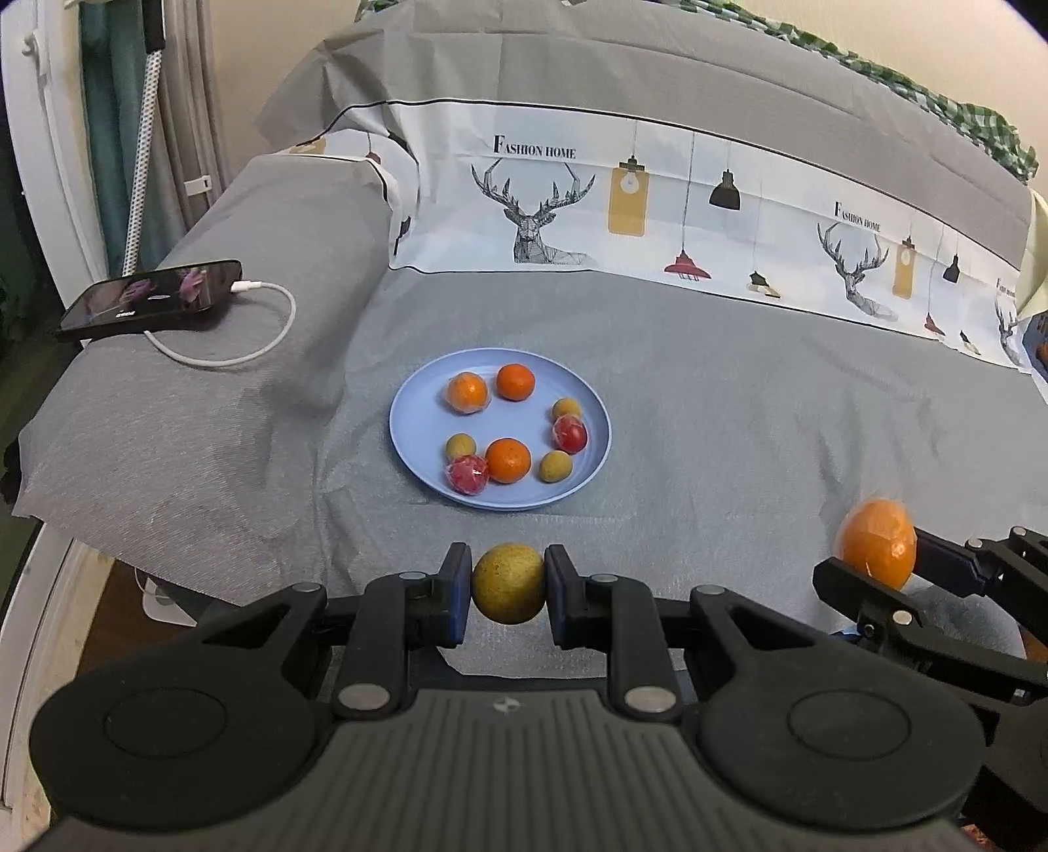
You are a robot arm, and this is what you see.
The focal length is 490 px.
**Of the light blue plate and the yellow-green round fruit at column 511, row 572, which one is farther from the camera? Answer in a sentence.**
Seen from the camera, of the yellow-green round fruit at column 511, row 572 and the light blue plate the further one is the light blue plate.

**What's the depth to the small round yellow-brown fruit at column 460, row 445? Answer in a sentence.**
The z-distance from the camera to the small round yellow-brown fruit at column 460, row 445 is 41.0 cm.

**Tell me if the orange fruit at column 507, row 457 is wider than 2 cm.**
yep

